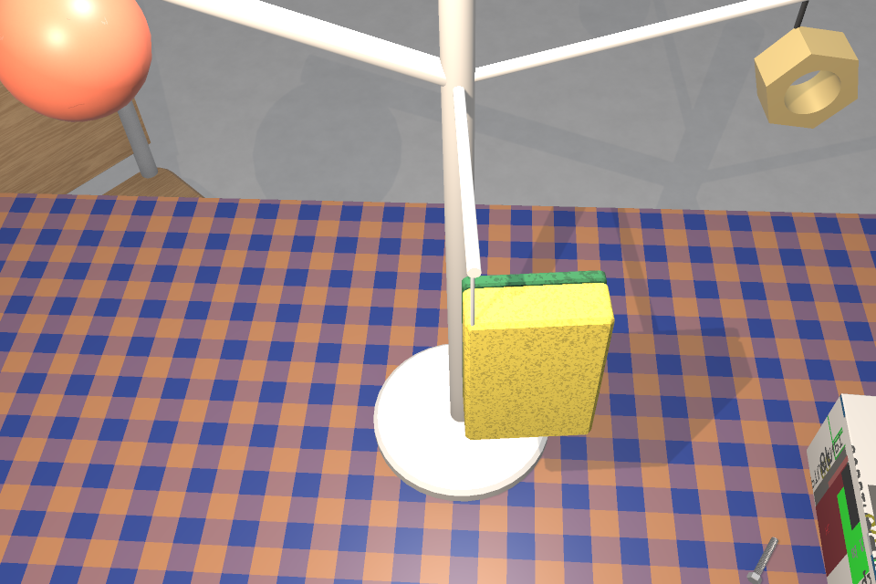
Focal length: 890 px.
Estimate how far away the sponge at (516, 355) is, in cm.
38.3
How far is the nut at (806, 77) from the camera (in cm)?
41.6
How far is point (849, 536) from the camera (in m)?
0.536
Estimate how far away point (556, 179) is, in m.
2.124
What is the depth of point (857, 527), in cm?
52.5
